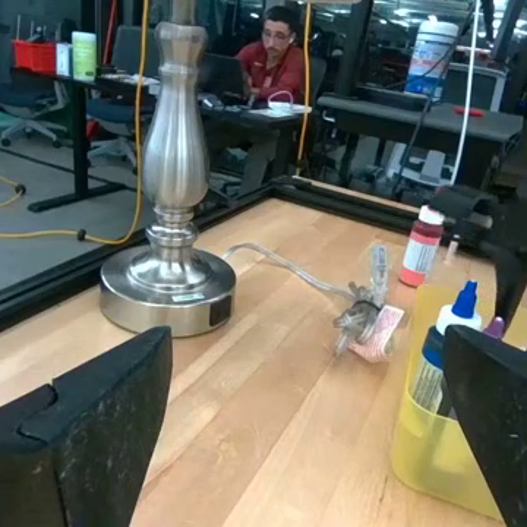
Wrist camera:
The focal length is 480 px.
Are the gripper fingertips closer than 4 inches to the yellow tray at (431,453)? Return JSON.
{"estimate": false}
